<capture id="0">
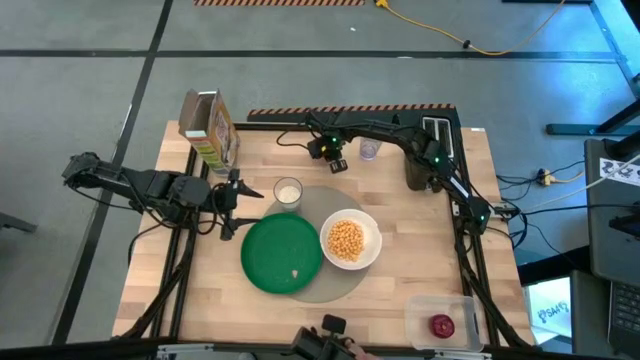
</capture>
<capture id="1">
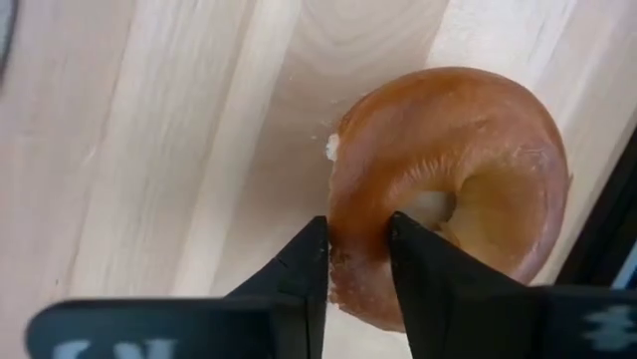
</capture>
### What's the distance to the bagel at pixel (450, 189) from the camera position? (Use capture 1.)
~0.106 m

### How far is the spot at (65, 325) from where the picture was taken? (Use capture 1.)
~0.035 m

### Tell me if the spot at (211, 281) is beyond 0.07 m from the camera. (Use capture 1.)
Yes

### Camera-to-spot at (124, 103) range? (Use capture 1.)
~0.100 m

